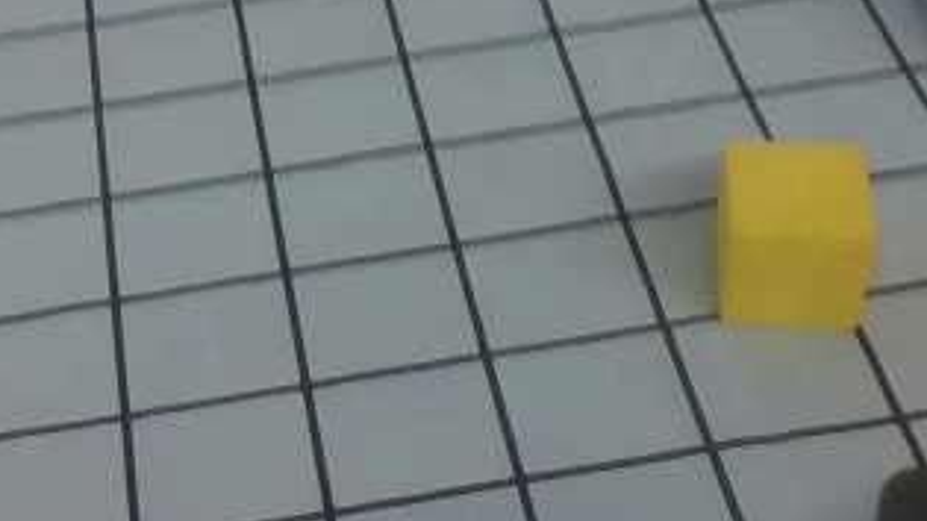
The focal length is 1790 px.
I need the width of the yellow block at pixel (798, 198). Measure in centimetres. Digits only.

3.9

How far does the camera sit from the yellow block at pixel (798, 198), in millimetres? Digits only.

481

